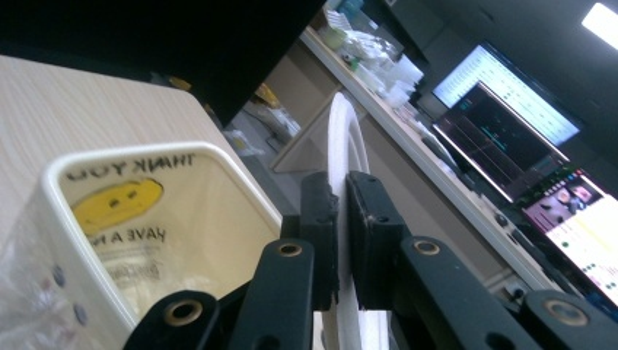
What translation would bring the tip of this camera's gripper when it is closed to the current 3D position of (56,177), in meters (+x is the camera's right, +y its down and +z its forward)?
(-0.162, -0.005, 0.079)

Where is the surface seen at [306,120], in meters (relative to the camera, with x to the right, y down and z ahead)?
(-0.009, -0.293, 1.707)

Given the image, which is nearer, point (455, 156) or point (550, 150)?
point (550, 150)

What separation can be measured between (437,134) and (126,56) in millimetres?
1515

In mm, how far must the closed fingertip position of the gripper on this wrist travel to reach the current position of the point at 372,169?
1480

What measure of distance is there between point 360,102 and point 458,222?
0.699m

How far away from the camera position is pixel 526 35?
366.9 cm

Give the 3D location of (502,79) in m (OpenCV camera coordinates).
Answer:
(2.215, -1.092, 3.601)

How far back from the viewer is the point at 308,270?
0.206 ft

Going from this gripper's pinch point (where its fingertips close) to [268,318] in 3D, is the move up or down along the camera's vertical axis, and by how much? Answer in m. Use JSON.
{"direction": "down", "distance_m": 0.016}

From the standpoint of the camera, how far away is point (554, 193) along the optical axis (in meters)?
1.468

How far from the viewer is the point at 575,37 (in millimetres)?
3393

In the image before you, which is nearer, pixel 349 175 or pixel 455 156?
pixel 349 175

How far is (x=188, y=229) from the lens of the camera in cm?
33.8

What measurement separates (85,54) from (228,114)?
605 millimetres

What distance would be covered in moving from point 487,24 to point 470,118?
3.143 meters

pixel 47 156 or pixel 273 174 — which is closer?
pixel 47 156

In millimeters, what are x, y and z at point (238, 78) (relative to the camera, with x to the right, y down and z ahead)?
(-308, -425, 1388)

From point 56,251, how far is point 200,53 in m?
1.253

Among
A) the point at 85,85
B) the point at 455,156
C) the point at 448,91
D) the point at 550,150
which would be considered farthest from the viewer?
the point at 448,91

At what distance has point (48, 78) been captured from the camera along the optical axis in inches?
17.06

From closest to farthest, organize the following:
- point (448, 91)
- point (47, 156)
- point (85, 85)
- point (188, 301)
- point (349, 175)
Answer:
point (188, 301)
point (349, 175)
point (47, 156)
point (85, 85)
point (448, 91)

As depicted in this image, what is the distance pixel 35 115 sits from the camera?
0.380 meters

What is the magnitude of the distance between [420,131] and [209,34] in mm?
1125

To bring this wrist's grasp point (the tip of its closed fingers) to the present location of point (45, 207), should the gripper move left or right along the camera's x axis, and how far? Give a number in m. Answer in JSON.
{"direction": "left", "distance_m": 0.160}

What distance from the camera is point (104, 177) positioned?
0.795ft

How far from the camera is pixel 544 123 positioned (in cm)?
341.7
